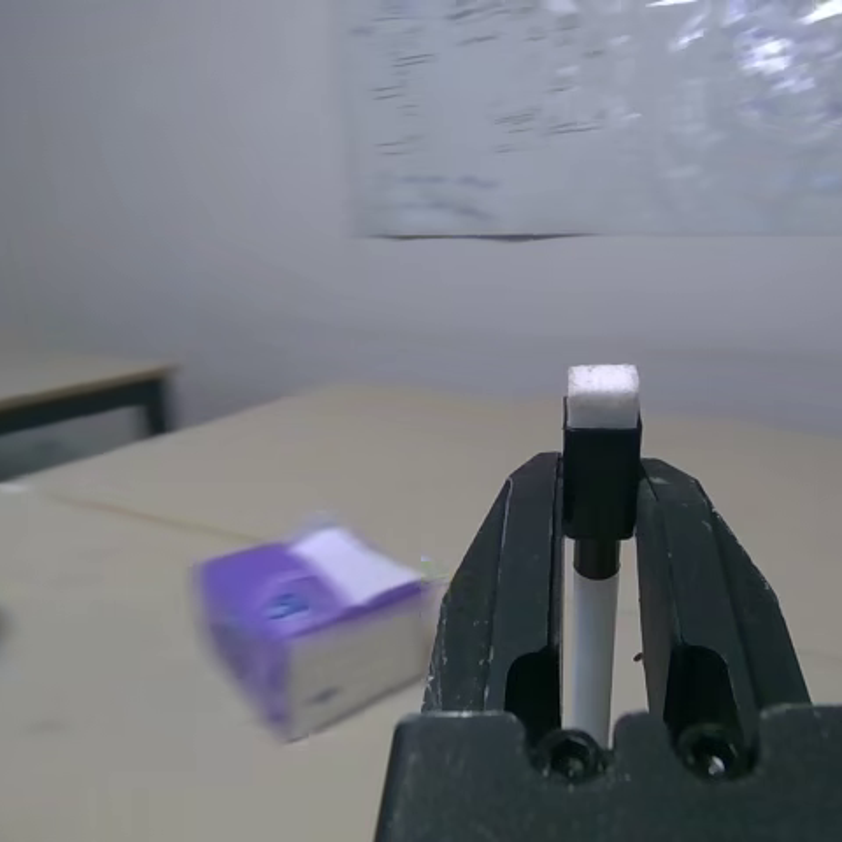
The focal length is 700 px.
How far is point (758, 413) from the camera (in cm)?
121.8
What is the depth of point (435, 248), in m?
1.384
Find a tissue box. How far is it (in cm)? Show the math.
Pixel: (316, 623)
Opposite edges: (225, 664), (411, 572)
Span in the image = √((411 − 225)² + (664 − 572)²) = 208 px
Actual span ≈ 11.7 cm
Distance from the camera = focal length × actual span / span in the image = 700 × 11.7 / 208 = 39.4 cm
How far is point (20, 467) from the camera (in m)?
1.677
